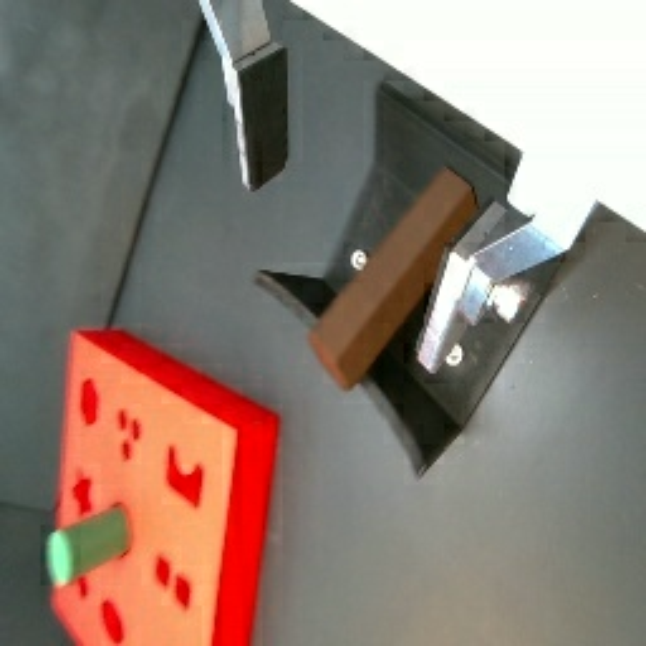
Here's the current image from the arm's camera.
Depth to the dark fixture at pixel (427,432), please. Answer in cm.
approx. 19.9 cm
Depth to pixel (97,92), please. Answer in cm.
approx. 35.2 cm
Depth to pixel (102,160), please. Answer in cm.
approx. 37.4 cm
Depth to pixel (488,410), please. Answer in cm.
approx. 22.9 cm
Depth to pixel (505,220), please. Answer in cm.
approx. 10.0 cm
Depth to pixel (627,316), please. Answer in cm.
approx. 19.3 cm
